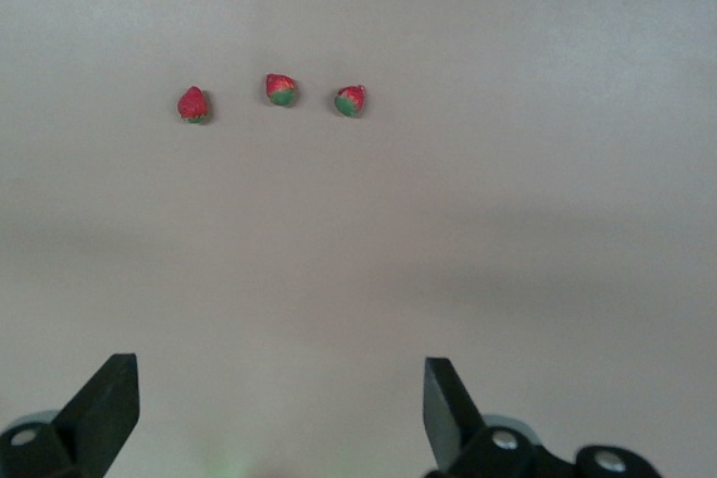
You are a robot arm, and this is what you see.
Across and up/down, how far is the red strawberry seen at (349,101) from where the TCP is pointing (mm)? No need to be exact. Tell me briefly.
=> 48mm to the right and 113mm up, then it's aligned.
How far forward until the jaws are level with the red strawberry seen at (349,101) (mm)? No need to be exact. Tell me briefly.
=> 372mm or so.
